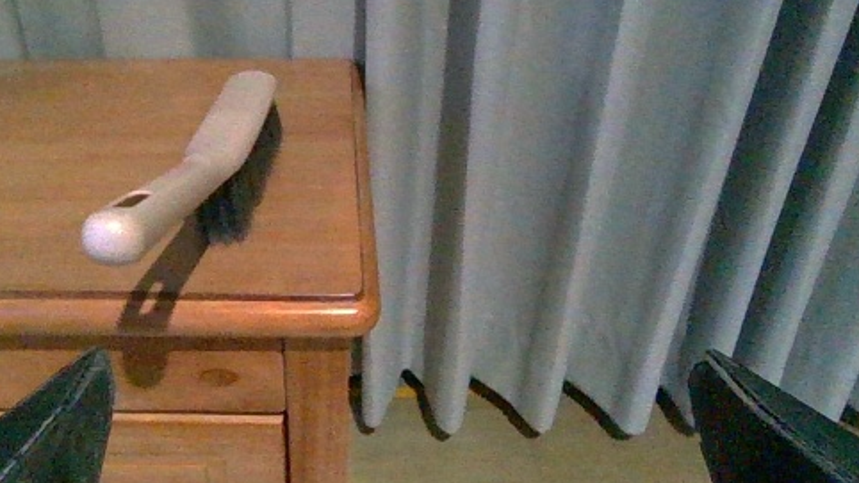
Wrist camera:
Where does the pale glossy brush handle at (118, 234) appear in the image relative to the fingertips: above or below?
above
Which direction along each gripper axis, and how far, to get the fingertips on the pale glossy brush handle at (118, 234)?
left 0.093 m, down 0.073 m, forward 0.157 m
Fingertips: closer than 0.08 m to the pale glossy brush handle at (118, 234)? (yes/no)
no
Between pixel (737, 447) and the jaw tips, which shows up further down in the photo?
pixel (737, 447)
